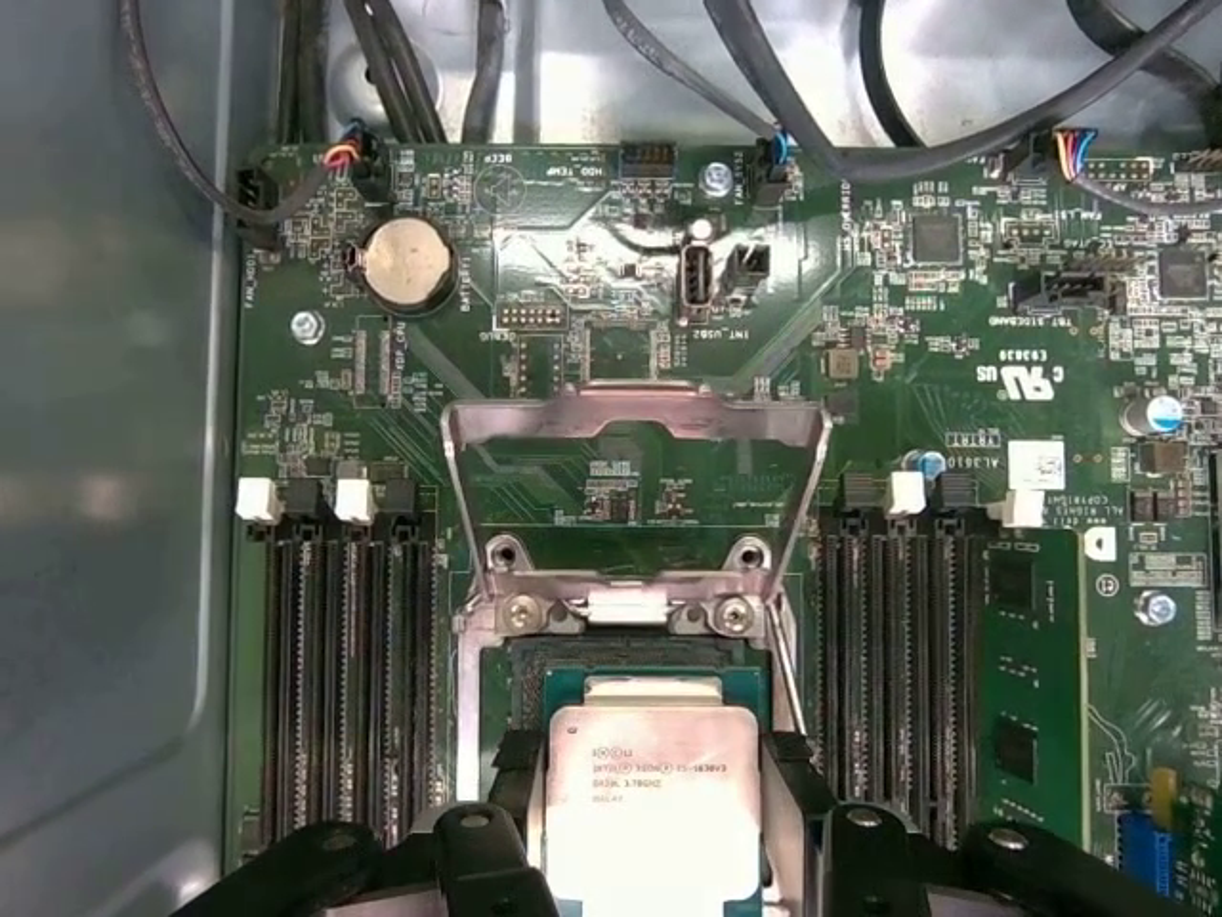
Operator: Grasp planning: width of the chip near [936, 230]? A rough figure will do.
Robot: 1 cm.
